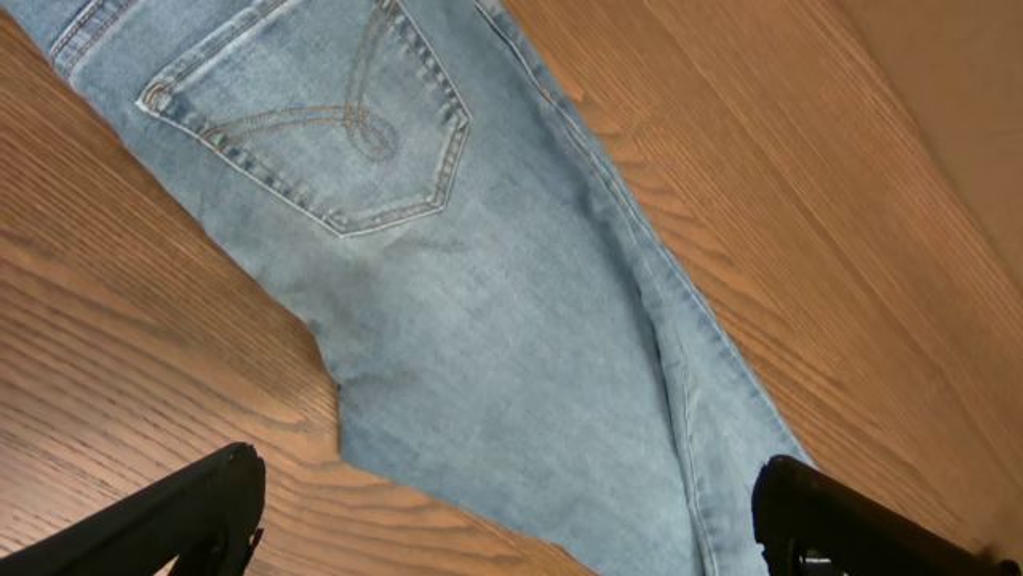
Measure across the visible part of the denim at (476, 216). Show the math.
Physical size ≈ 22.9 cm
Edge pixels: (316, 337), (589, 132)
Size in pixels = √((589 - 316)² + (337 - 132)²) = 341 px
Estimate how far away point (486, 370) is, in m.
0.35
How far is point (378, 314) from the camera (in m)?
0.32
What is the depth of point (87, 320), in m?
0.27
